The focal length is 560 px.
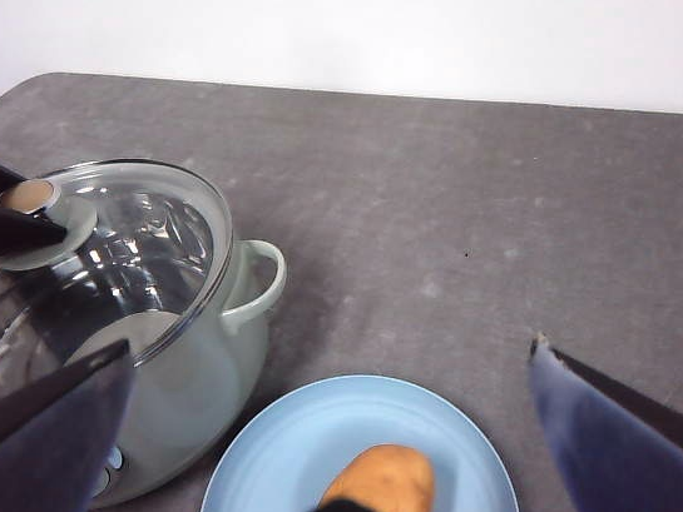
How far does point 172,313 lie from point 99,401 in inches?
15.42

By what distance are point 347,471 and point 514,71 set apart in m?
0.554

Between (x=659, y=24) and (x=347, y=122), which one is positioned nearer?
(x=659, y=24)

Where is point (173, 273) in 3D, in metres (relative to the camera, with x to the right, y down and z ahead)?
(-0.140, 0.015, 0.471)

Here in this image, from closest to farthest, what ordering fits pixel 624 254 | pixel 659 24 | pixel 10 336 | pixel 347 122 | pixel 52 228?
pixel 52 228 → pixel 10 336 → pixel 624 254 → pixel 659 24 → pixel 347 122

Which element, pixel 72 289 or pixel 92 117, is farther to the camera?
pixel 92 117

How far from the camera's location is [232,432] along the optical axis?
17.19 inches

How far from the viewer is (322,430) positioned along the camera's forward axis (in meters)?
0.421

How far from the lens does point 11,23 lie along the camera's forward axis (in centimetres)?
90.5

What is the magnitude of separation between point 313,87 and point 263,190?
24.1 centimetres

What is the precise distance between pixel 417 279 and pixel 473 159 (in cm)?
20.0

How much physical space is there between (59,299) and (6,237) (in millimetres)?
148

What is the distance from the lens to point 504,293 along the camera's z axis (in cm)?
50.8

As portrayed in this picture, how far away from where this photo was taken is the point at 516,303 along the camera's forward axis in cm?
49.8

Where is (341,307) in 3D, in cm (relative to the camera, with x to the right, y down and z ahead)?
(0.0, 4.7, 51.8)

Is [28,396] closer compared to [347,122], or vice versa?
[28,396]

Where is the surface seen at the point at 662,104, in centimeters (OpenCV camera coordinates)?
(38.3, -18.1, 68.1)

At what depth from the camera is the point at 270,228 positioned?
609mm

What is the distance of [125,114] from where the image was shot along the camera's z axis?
32.73 inches

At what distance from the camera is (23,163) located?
30.00 inches

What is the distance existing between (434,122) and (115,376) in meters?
0.662

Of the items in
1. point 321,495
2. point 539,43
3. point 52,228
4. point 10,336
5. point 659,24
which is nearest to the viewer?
point 52,228

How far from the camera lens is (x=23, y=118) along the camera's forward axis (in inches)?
33.96
